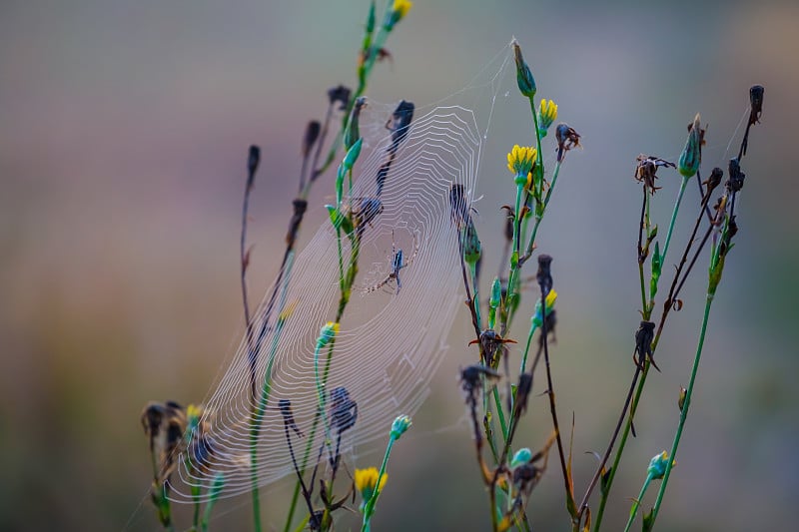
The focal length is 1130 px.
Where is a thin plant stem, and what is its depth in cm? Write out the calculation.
Location: (683, 409)
Endpoints: (653, 523), (711, 293)
Size in pixels = √((711 − 653)² + (523 − 293)²) = 237 px
Actual size ≈ 12.5 cm
Distance = focal length × actual size / size in pixels = 1130 × 12.5 / 237 = 59.6 cm
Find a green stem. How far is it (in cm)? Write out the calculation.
Location: (647, 363)
Endpoints: (596, 531), (683, 178)
Size in pixels = √((683 − 596)² + (531 − 178)²) = 364 px
Actual size ≈ 19.6 cm
Distance = focal length × actual size / size in pixels = 1130 × 19.6 / 364 = 60.8 cm
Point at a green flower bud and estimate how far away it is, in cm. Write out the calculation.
Location: (692, 150)
Endpoints: (686, 177), (698, 113)
Size in pixels = √((698 − 686)² + (177 − 113)²) = 65 px
Actual size ≈ 3.6 cm
Distance = focal length × actual size / size in pixels = 1130 × 3.6 / 65 = 62.6 cm
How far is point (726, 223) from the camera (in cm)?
60.3
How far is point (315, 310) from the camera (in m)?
0.903
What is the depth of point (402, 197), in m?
0.944
